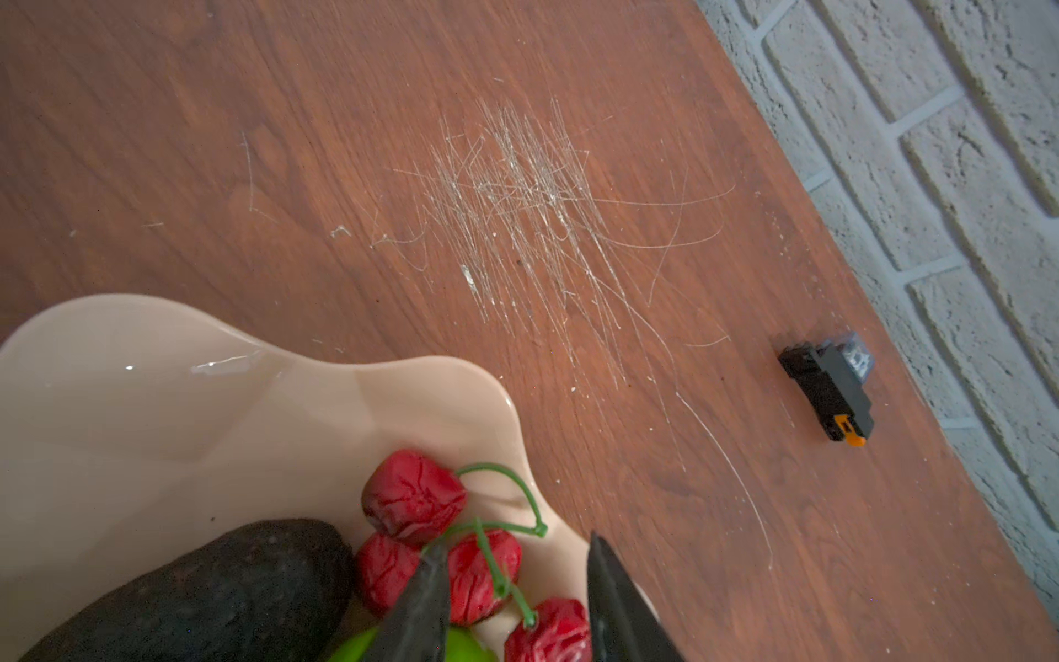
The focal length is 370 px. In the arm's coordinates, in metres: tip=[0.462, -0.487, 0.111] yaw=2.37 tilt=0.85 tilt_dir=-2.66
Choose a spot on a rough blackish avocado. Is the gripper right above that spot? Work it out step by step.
Rough blackish avocado: pixel (228, 590)
Where the gripper would land: (474, 532)
Offset right in the image ≈ -0.071 m
Offset up in the image ≈ -0.009 m
Image right, in the arm's axes = (cos(yaw), sin(yaw)) = (cos(2.37), sin(2.37)) = (-0.717, 0.697)
Image up, in the arm's axes = (-sin(yaw), cos(yaw)) = (-0.697, -0.717)
Move = offset right · image right + offset up · image up = -0.071 · (-0.717, 0.697) + (-0.009) · (-0.697, -0.717) = (0.057, -0.043) m
New position = tip + move = (0.462, -0.487) + (0.057, -0.043) = (0.519, -0.530) m
Distance to move = √(0.057² + (-0.043)²) = 0.071 m
Lined up (within 0.02 m)? 0.071 ≥ 0.02, so no
